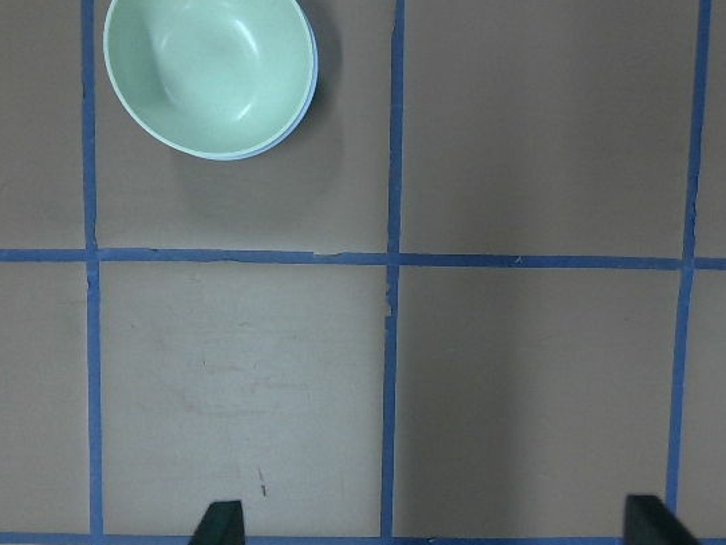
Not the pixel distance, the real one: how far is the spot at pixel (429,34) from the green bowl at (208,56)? 17.3 centimetres.
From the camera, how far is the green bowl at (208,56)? 48.7 centimetres.
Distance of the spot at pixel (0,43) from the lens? 49.8 centimetres.
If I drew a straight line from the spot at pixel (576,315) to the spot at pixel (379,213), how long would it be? 18.2 centimetres.
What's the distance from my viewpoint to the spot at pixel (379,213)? 50.3 centimetres.
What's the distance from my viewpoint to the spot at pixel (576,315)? 50.5 centimetres.
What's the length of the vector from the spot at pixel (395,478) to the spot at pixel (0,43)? 47.0 centimetres.
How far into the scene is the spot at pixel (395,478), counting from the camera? 51.5 centimetres.
